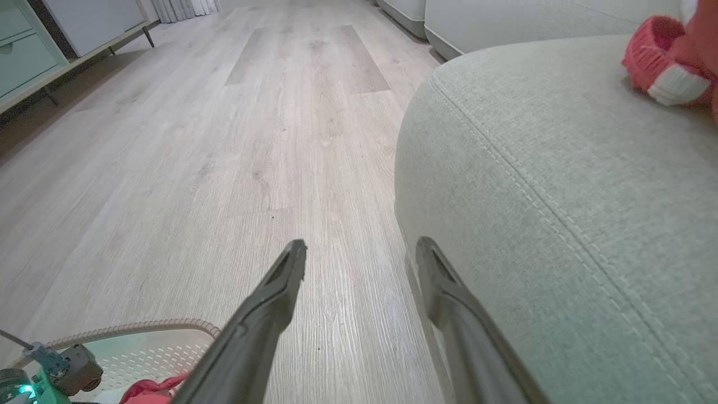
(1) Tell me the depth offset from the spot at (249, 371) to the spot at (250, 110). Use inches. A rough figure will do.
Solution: 42 in.
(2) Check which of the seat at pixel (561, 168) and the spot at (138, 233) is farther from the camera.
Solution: The spot at (138, 233).
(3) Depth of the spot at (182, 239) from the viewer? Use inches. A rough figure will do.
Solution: 26 in.
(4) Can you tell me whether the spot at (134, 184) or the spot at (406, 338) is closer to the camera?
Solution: The spot at (406, 338).
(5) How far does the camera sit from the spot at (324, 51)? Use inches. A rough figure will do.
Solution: 65 in.
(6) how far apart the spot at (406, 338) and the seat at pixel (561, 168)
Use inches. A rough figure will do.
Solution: 15 in.
